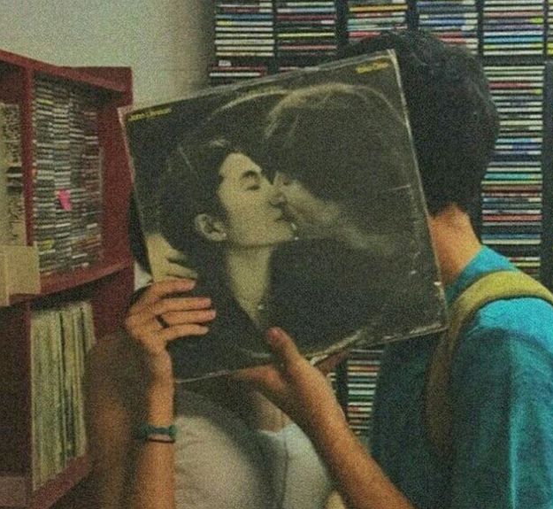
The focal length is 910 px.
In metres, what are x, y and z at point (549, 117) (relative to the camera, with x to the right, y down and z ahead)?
(0.65, -0.33, 2.18)

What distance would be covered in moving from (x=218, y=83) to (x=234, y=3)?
7.7 inches

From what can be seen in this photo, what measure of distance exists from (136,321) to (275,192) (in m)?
0.20

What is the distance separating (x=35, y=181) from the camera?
6.13 ft

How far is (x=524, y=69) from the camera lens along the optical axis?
216cm

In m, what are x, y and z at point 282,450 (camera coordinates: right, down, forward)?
(0.01, 0.26, 1.19)

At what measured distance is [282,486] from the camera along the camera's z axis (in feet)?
3.87

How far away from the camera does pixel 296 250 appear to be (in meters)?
0.90

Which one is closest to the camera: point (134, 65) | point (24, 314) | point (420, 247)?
point (420, 247)

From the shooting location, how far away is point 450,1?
214 cm

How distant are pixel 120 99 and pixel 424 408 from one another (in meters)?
1.62

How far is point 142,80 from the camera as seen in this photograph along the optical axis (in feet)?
7.94

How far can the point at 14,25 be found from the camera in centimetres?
244

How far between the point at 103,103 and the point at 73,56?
0.65 ft

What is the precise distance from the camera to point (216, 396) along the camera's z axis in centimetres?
118

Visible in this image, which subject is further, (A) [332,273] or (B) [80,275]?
(B) [80,275]

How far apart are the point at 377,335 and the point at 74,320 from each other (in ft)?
4.11

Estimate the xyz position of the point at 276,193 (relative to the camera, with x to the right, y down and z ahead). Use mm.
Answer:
(0, -60, 898)

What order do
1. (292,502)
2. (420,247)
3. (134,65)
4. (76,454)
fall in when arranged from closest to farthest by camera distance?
(420,247)
(292,502)
(76,454)
(134,65)

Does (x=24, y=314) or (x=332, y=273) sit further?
(x=24, y=314)

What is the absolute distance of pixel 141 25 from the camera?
2406mm

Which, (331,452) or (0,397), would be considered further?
(0,397)

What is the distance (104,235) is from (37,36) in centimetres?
58
